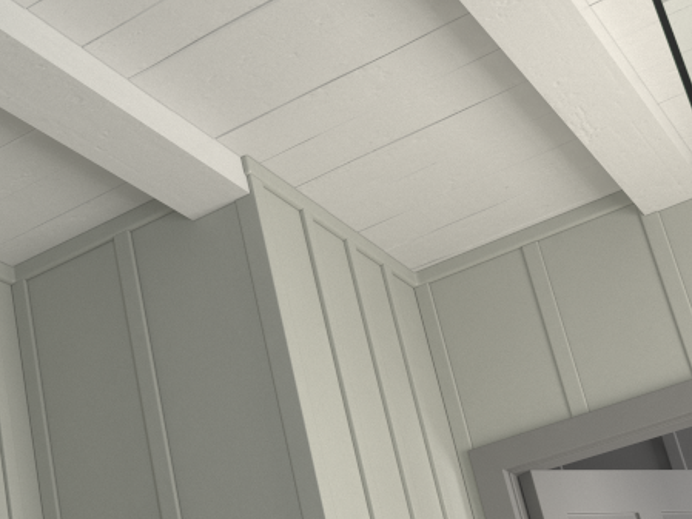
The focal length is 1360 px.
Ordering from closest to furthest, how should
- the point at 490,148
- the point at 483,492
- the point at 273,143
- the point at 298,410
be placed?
the point at 298,410 < the point at 273,143 < the point at 490,148 < the point at 483,492

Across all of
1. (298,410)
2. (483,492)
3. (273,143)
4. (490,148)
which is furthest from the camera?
(483,492)

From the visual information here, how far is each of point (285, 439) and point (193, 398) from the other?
280mm

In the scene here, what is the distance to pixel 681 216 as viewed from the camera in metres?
3.99

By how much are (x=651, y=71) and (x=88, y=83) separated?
142 centimetres

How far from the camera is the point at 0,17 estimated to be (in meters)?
2.57

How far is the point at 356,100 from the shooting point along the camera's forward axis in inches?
130

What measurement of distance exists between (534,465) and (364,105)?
1.23 meters

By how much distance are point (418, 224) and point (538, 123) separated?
513 mm

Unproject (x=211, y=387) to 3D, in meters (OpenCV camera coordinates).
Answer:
(-0.32, 0.30, 3.26)

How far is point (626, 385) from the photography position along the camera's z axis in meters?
3.91

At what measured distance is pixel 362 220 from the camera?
12.7ft

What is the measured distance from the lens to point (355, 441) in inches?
132

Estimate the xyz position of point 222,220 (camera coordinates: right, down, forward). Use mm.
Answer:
(-301, -97, 3391)

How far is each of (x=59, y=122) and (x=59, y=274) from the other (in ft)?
2.56

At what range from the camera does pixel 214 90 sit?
10.2 ft

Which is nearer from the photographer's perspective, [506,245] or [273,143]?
[273,143]

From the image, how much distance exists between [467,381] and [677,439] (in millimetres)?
1331

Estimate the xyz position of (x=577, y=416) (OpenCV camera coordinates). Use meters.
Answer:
(0.62, 0.44, 3.91)

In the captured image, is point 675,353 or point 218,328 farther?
point 675,353

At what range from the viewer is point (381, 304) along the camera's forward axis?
155 inches

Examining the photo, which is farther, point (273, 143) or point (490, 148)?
point (490, 148)

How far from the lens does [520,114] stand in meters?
3.55
